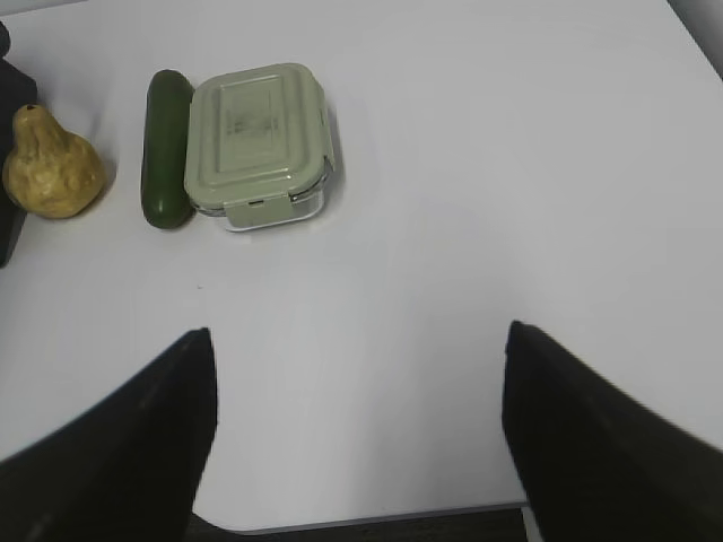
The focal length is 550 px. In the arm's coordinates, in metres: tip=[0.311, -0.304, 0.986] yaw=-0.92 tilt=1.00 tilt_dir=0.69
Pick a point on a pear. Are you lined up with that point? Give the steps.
Pear: pixel (53, 174)
Where the gripper would land if lowered straight down: (373, 514)
Offset right in the image ≈ -0.233 m
Offset up in the image ≈ 0.234 m
Image right, in the arm's axes = (cos(yaw), sin(yaw)) = (cos(-0.92), sin(-0.92)) = (0.606, -0.796)
Image up, in the arm's axes = (-sin(yaw), cos(yaw)) = (0.796, 0.606)
Move = offset right × image right + offset up × image up = -0.233 × (0.606, -0.796) + 0.234 × (0.796, 0.606) = (0.045, 0.327) m
Goal = tip + move = (0.311, -0.304) + (0.045, 0.327) = (0.356, 0.023) m
Length of the move = √(0.045² + 0.327²) = 0.330 m
Lined up (within 0.02 m)? 0.330 ≥ 0.02, so no
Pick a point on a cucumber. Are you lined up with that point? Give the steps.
Cucumber: pixel (164, 198)
Where the gripper would land if lowered straight down: (373, 514)
Offset right in the image ≈ -0.149 m
Offset up in the image ≈ 0.215 m
Image right, in the arm's axes = (cos(yaw), sin(yaw)) = (cos(-0.92), sin(-0.92)) = (0.606, -0.796)
Image up, in the arm's axes = (-sin(yaw), cos(yaw)) = (0.796, 0.606)
Move = offset right × image right + offset up × image up = -0.149 × (0.606, -0.796) + 0.215 × (0.796, 0.606) = (0.081, 0.249) m
Goal = tip + move = (0.311, -0.304) + (0.081, 0.249) = (0.392, -0.055) m
Length of the move = √(0.081² + 0.249²) = 0.262 m
Lined up (within 0.02 m)? 0.262 ≥ 0.02, so no
